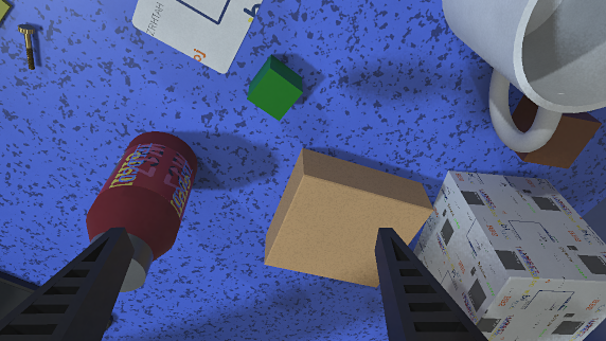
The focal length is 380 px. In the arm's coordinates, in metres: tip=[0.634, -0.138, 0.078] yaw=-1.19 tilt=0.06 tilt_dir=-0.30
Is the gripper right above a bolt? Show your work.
Bolt: at (28, 40)
Going straight down, the gripper lands at: (267, 95)
Error right in the image ≈ -0.124 m
Error up in the image ≈ 0.024 m
Image right, in the arm's axes = (cos(yaw), sin(yaw)) = (cos(-1.19), sin(-1.19)) = (0.372, -0.928)
Image up, in the arm's axes = (-sin(yaw), cos(yaw)) = (0.928, 0.372)
Move = error right × image right + error up × image up = -0.124 × (0.372, -0.928) + 0.024 × (0.928, 0.372) = (-0.024, 0.124) m
Goal = tip + move = (0.634, -0.138) + (-0.024, 0.124) = (0.610, -0.014) m
Length of the move = √((-0.024)² + 0.124²) = 0.126 m
Lined up (within 0.02 m)? 0.126 ≥ 0.02, so no
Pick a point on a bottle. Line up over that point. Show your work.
Bottle: at (145, 199)
Going straight down, the gripper lands at: (267, 95)
Error right in the image ≈ -0.062 m
Error up in the image ≈ -0.037 m
Image right, in the arm's axes = (cos(yaw), sin(yaw)) = (cos(-1.19), sin(-1.19)) = (0.372, -0.928)
Image up, in the arm's axes = (-sin(yaw), cos(yaw)) = (0.928, 0.372)
Move = error right × image right + error up × image up = -0.062 × (0.372, -0.928) + (-0.037) × (0.928, 0.372) = (-0.057, 0.044) m
Goal = tip + move = (0.634, -0.138) + (-0.057, 0.044) = (0.577, -0.094) m
Length of the move = √((-0.057)² + 0.044²) = 0.072 m
Lined up to begin with (within 0.02 m)? 0.072 ≥ 0.02, so no
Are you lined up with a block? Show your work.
Block: at (274, 88)
Going straight down, the gripper lands at: (267, 95)
Error right in the image ≈ 0.004 m
Error up in the image ≈ 0.004 m
Image right, in the arm's axes = (cos(yaw), sin(yaw)) = (cos(-1.19), sin(-1.19)) = (0.372, -0.928)
Image up, in the arm's axes = (-sin(yaw), cos(yaw)) = (0.928, 0.372)
Move = error right × image right + error up × image up = 0.004 × (0.372, -0.928) + 0.004 × (0.928, 0.372) = (0.005, -0.002) m
Goal = tip + move = (0.634, -0.138) + (0.005, -0.002) = (0.639, -0.140) m
Length of the move = √(0.005² + (-0.002)²) = 0.005 m
Lined up (within 0.02 m)? 0.005 < 0.02, so yes
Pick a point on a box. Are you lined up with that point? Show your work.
Box: at (341, 217)
Going straight down, the gripper lands at: (267, 95)
Error right in the image ≈ 0.045 m
Error up in the image ≈ -0.082 m
Image right, in the arm's axes = (cos(yaw), sin(yaw)) = (cos(-1.19), sin(-1.19)) = (0.372, -0.928)
Image up, in the arm's axes = (-sin(yaw), cos(yaw)) = (0.928, 0.372)
Move = error right × image right + error up × image up = 0.045 × (0.372, -0.928) + (-0.082) × (0.928, 0.372) = (-0.059, -0.072) m
Goal = tip + move = (0.634, -0.138) + (-0.059, -0.072) = (0.575, -0.210) m
Length of the move = √((-0.059)² + (-0.072)²) = 0.093 m
Lined up (within 0.02 m)? 0.093 ≥ 0.02, so no
